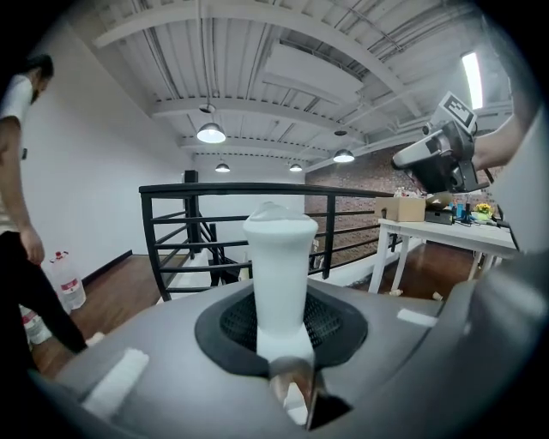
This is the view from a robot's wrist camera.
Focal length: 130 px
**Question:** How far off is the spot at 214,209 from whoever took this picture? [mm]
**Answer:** Looks like 5386 millimetres.

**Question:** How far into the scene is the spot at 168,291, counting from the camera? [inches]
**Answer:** 28.7 inches.

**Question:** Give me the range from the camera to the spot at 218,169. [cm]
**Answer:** 414.8 centimetres.

